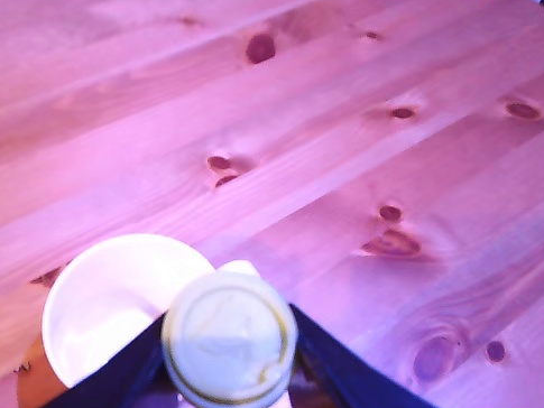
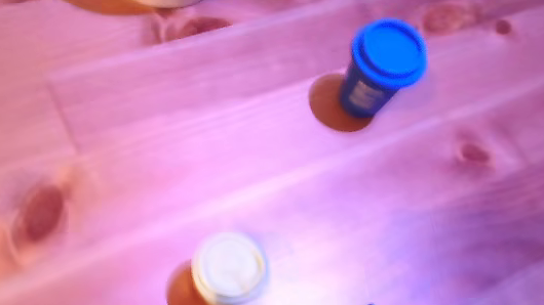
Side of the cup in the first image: left.
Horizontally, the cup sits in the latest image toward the right.
